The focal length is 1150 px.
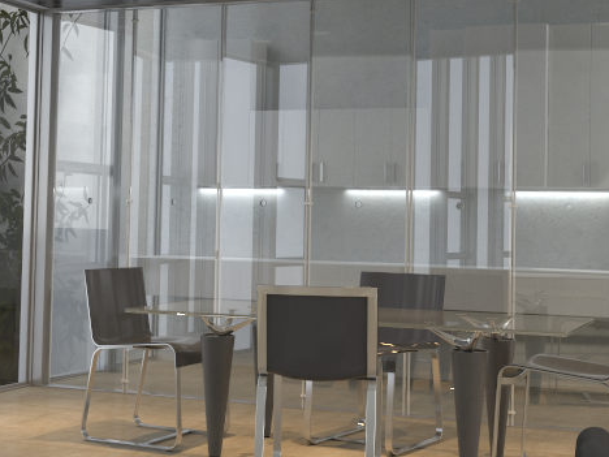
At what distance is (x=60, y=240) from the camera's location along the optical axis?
8.26 m

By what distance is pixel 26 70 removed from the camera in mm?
8173

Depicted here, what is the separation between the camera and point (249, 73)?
7.71 m

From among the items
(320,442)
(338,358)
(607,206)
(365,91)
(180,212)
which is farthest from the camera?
(180,212)

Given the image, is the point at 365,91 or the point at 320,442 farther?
the point at 365,91

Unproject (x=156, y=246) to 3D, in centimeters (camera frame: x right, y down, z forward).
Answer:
(-101, 12, 793)

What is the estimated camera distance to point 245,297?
7710 millimetres

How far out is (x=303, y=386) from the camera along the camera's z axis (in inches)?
296

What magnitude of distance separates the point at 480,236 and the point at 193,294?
203 centimetres

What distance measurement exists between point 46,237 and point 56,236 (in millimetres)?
74

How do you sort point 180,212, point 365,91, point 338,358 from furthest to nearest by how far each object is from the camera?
point 180,212
point 365,91
point 338,358

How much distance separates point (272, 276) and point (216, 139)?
1.01m

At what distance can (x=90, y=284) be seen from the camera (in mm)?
6331

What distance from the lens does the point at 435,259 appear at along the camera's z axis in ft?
23.7

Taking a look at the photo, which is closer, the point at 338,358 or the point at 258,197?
the point at 338,358

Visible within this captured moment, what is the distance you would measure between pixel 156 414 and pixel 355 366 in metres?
2.36

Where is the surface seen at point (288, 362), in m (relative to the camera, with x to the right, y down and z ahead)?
(-0.07, 0.60, 5.22)

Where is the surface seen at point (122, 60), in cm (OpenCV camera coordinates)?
(-127, -118, 803)

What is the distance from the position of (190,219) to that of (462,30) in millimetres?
2232

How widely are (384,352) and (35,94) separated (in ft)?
11.8

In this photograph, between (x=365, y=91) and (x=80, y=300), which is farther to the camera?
(x=80, y=300)

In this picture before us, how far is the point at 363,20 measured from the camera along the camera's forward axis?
24.3ft

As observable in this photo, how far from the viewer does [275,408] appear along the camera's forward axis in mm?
5785
